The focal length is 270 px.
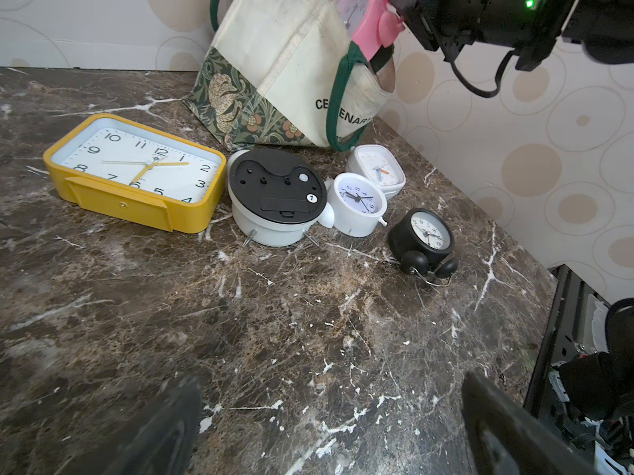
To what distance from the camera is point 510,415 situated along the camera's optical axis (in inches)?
2.74

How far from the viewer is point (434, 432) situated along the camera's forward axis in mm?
261

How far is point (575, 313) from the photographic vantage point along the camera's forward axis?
17.61 inches

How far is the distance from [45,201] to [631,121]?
2.693 feet

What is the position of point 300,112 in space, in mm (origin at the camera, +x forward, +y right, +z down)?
(403, -24, -177)

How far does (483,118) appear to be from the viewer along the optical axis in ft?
1.864

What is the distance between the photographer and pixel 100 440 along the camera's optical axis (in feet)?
0.625

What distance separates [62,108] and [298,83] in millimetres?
301

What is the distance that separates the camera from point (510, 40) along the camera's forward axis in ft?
0.765

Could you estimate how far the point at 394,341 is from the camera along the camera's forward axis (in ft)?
1.009

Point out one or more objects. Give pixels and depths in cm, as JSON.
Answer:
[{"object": "canvas bag", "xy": [284, 62], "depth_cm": 36.1}, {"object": "pink alarm clock", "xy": [374, 28], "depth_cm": 35.6}]

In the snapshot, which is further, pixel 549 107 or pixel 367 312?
pixel 549 107

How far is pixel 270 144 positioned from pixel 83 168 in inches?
9.78

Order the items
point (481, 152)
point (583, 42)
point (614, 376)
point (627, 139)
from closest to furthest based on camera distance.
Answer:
point (583, 42) < point (614, 376) < point (627, 139) < point (481, 152)

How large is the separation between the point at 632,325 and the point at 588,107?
383 millimetres

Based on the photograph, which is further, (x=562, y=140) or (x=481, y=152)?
(x=481, y=152)

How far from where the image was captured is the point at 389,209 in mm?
454

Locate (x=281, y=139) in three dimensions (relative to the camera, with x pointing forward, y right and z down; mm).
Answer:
(428, -55, -147)
